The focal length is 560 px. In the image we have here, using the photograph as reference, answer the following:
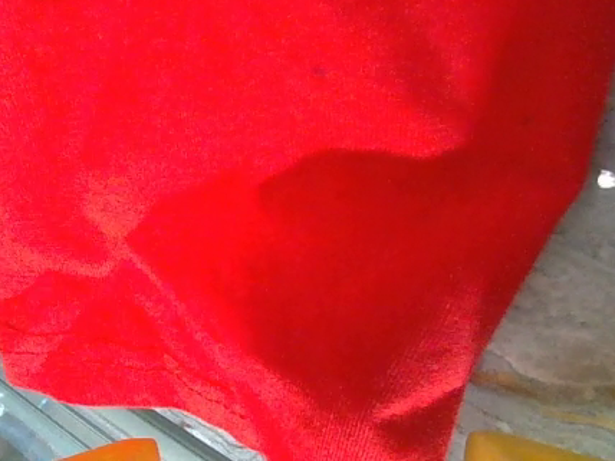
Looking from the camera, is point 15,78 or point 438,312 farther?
point 15,78

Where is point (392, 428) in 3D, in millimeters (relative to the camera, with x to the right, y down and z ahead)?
(14, 33, 91)

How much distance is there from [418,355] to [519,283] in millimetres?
19

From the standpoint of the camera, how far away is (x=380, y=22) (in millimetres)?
66

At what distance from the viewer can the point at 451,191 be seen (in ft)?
0.240

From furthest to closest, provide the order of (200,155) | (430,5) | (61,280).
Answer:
(61,280) → (200,155) → (430,5)

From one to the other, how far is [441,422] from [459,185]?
43mm

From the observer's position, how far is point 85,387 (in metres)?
0.149

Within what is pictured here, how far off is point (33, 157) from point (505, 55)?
9.5cm

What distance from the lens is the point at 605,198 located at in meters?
0.065

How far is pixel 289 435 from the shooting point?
9.9 centimetres

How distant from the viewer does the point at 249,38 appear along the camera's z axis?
0.249 feet

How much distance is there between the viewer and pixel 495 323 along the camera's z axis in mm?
81

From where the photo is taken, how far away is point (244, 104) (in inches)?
3.24

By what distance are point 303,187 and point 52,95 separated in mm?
55

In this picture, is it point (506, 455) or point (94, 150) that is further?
point (94, 150)

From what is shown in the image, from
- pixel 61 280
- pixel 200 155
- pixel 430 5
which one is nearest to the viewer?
pixel 430 5

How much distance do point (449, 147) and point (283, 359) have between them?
46 mm

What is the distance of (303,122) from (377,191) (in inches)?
0.55

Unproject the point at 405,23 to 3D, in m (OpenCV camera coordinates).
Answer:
(0.011, -0.024, 0.065)

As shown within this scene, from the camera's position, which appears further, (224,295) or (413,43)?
(224,295)

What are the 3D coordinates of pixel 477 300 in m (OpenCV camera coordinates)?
(0.024, 0.010, 0.079)

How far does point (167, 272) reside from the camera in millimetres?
105
